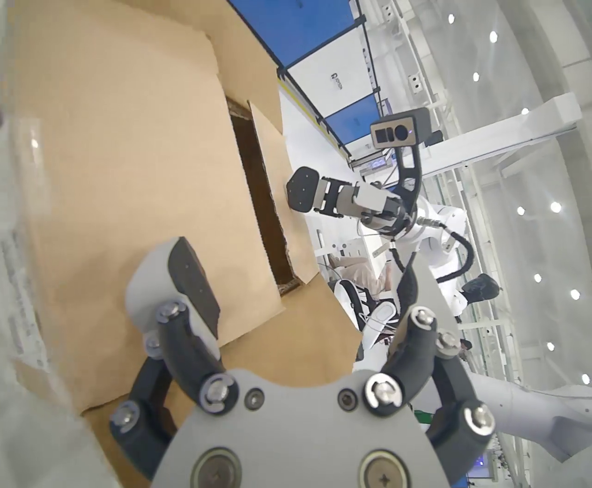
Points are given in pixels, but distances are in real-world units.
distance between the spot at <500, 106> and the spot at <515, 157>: 1.63 metres
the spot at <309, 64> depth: 2.68 metres
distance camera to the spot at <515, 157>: 6.38 metres
